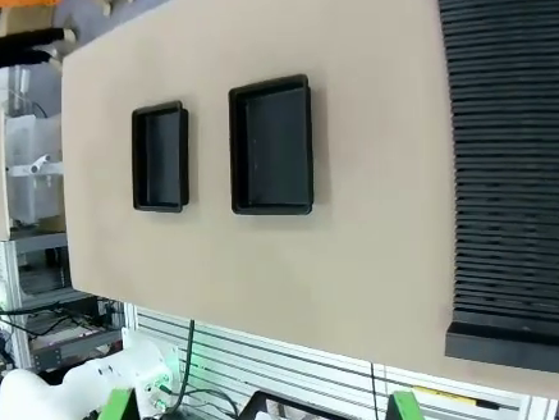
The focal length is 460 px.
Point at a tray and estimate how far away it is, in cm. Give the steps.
Position in the image: (271, 127)
Edge pixels: (269, 80), (273, 214)
Size in pixels = sqrt((273 - 269)**2 + (214 - 80)**2) = 134 px
Actual size ~ 19.1 cm
Distance from the camera = focal length * actual size / size in pixels = 460 * 19.1 / 134 = 65.6 cm
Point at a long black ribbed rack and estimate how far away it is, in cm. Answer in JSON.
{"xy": [521, 56], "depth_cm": 39.6}
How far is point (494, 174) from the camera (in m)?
0.45
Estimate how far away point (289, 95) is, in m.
0.62
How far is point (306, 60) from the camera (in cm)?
59.1
